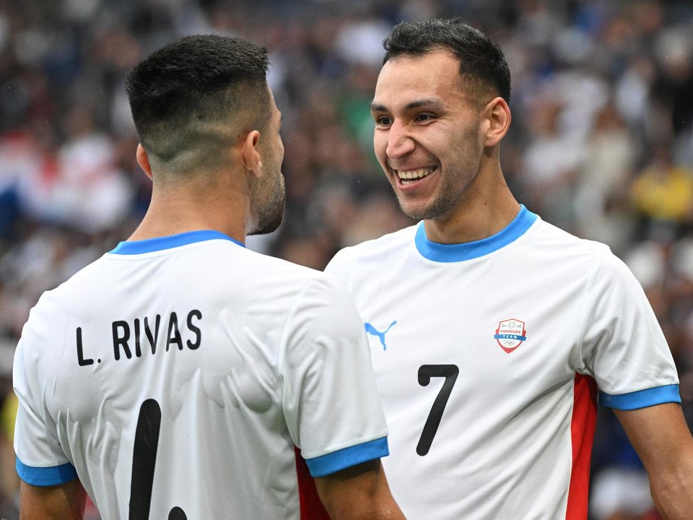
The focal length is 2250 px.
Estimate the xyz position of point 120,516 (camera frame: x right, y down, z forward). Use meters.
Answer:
(-0.54, 0.61, 5.37)

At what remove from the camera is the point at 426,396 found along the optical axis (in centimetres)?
676

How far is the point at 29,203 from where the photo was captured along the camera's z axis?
2520 cm

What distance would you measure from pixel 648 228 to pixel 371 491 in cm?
1345

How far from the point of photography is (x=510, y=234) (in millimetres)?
7132

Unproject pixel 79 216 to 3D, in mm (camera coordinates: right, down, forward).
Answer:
(-2880, -472, 24328)

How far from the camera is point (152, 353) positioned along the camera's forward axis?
5.15 meters

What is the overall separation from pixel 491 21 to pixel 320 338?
19.7 metres

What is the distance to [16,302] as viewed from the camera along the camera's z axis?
2209 cm

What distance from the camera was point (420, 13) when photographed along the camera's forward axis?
25.5 metres

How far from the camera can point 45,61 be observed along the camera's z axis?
2962cm

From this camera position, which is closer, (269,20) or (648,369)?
(648,369)

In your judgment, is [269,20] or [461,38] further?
[269,20]

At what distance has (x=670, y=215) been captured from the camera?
18.3 meters

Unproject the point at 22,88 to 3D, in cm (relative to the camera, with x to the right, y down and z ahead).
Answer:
(-413, -218, 2865)

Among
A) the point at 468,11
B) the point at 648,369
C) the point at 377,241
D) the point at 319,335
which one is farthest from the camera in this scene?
the point at 468,11

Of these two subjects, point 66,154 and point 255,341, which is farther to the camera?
point 66,154

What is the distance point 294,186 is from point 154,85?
16.4 meters

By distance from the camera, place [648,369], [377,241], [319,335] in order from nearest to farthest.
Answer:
[319,335] → [648,369] → [377,241]

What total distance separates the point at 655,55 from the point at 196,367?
16190 millimetres

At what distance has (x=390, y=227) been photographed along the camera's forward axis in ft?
62.9

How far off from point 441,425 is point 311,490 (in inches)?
54.2

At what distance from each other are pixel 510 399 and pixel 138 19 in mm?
23333
